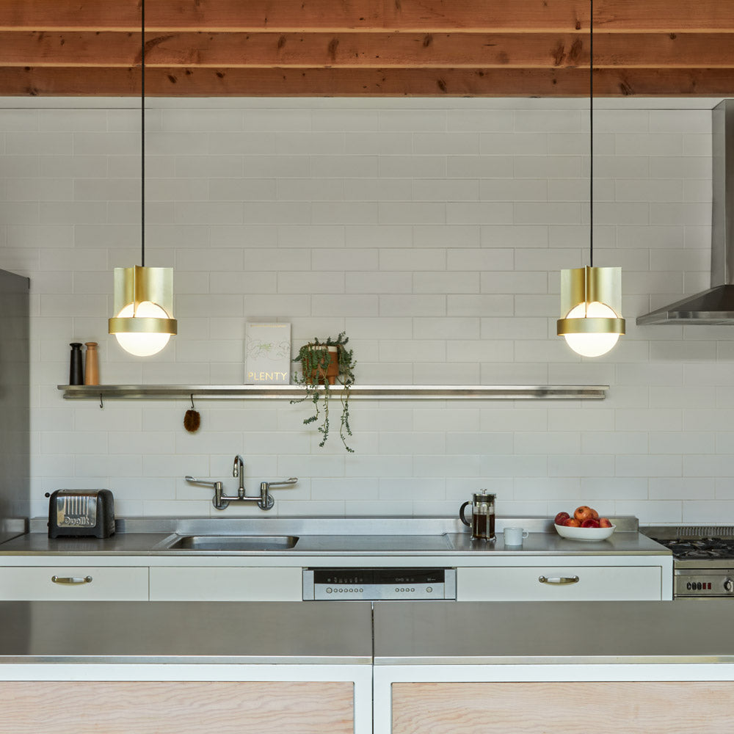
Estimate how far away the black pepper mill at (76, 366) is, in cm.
381.6
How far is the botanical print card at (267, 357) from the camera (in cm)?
385.7
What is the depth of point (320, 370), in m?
3.779
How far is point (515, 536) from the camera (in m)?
3.445
